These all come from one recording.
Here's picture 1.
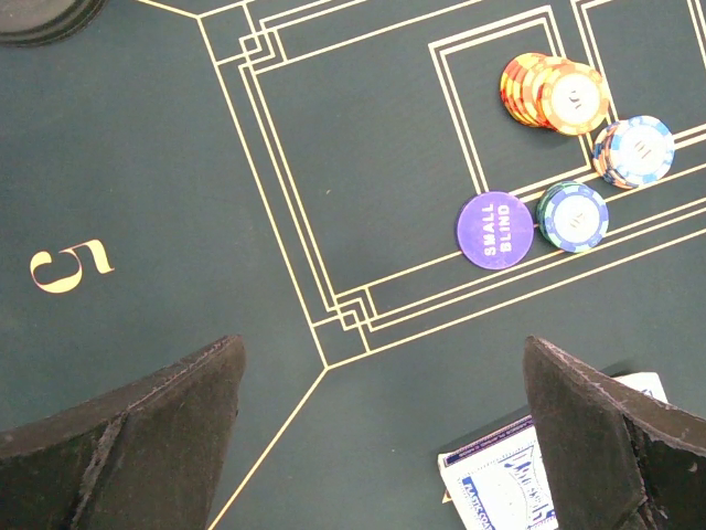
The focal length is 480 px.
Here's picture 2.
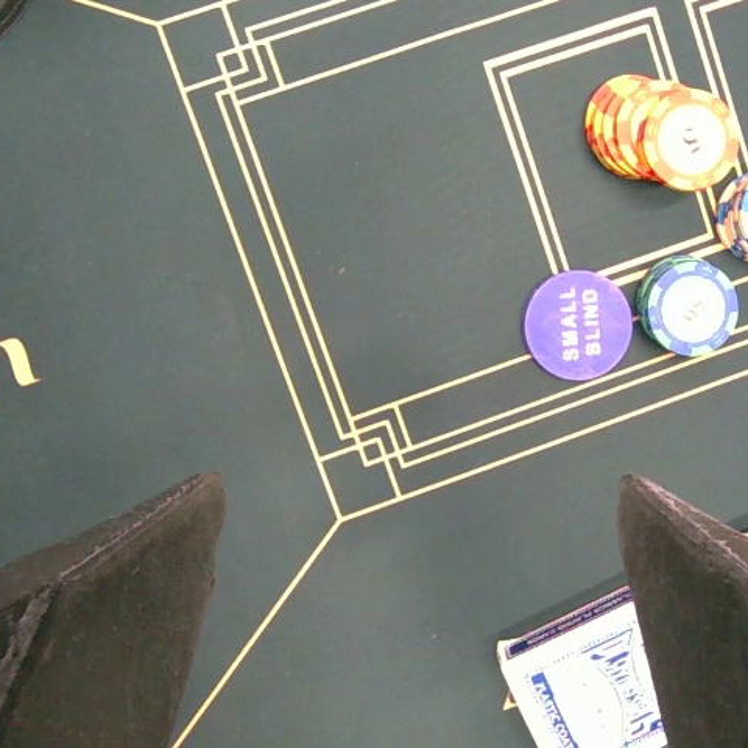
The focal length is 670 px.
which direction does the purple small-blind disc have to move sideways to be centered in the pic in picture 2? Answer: left
